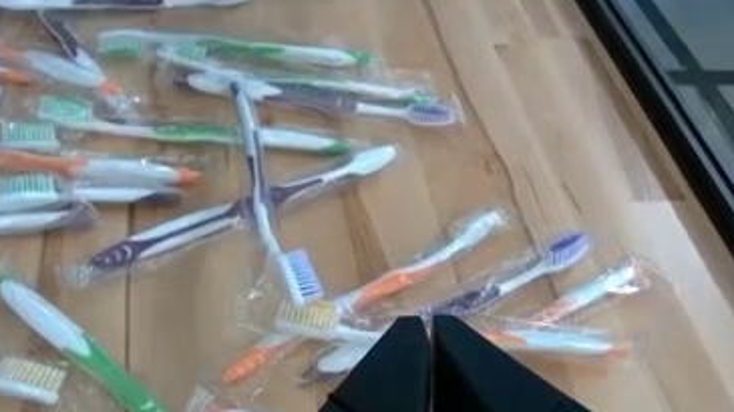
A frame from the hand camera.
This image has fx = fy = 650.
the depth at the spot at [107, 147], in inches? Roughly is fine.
15 in or so.
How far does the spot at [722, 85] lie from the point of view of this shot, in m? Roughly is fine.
Maybe 1.98 m.
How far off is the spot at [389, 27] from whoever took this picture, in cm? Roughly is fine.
Roughly 51 cm.
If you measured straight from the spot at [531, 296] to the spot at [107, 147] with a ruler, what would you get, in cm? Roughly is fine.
They're about 26 cm apart.
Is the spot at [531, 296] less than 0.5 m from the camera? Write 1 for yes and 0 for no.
1
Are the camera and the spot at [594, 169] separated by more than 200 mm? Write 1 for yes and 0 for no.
1
